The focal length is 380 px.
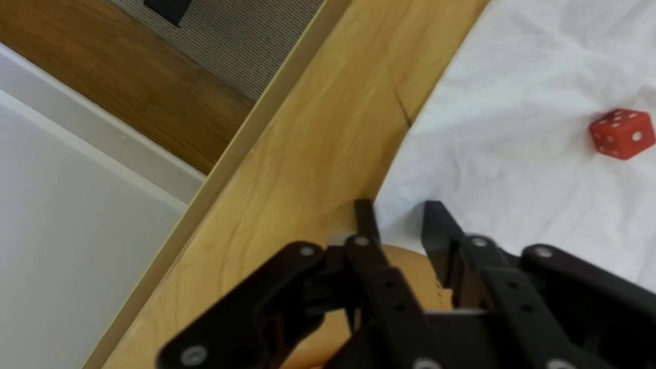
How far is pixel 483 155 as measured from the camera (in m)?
0.164

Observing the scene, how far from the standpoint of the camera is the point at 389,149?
16.3 cm

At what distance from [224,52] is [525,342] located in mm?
910

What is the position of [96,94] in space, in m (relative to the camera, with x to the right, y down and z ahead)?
(-0.557, -0.218, 0.892)

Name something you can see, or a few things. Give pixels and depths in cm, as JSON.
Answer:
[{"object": "white serviette", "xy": [513, 173], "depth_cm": 16.8}, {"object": "red die", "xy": [623, 134], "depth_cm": 15.1}]

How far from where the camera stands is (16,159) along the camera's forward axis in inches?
26.06

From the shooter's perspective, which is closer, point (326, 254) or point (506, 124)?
point (326, 254)

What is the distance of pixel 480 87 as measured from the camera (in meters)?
0.156

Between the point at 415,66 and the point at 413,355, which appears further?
the point at 415,66

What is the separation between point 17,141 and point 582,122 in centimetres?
85.0

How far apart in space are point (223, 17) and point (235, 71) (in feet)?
0.387

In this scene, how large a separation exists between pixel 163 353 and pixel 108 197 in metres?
0.752

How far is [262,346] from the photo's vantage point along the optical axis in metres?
0.084

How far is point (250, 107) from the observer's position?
912 millimetres

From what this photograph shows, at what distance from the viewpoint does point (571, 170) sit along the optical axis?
0.169 m

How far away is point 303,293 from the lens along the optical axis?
115mm

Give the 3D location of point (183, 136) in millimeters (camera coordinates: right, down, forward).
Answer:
(-368, -123, 938)

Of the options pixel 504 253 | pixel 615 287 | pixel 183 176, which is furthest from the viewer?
pixel 183 176
